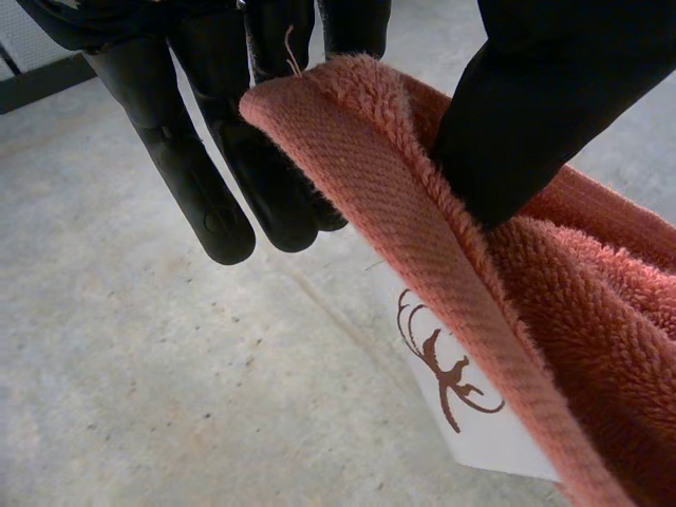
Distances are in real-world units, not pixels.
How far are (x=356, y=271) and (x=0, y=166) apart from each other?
2.927 ft

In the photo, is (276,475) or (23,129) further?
(23,129)

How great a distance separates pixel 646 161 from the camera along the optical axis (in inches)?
37.85

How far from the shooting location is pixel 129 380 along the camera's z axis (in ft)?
2.260

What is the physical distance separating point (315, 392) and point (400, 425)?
0.472ft

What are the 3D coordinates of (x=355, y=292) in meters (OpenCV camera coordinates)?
(0.030, 0.065, 0.768)

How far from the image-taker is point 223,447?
24.76 inches

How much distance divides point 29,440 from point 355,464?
0.509 meters

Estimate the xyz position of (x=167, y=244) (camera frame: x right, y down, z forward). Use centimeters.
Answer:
(-34.7, -2.5, 83.7)

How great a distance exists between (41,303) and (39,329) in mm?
54

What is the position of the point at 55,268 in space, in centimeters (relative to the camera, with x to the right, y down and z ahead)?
(-56.2, 2.3, 81.5)

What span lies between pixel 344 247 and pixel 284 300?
0.159 metres

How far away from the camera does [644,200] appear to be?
2.956 feet

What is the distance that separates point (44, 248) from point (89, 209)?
11.7 cm

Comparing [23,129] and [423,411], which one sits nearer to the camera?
[423,411]

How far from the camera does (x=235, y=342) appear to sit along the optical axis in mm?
721

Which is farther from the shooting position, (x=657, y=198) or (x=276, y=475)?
(x=657, y=198)

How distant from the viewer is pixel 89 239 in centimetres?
85.1

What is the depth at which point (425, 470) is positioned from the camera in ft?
1.986

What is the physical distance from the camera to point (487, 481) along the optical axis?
597mm

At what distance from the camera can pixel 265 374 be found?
27.14 inches
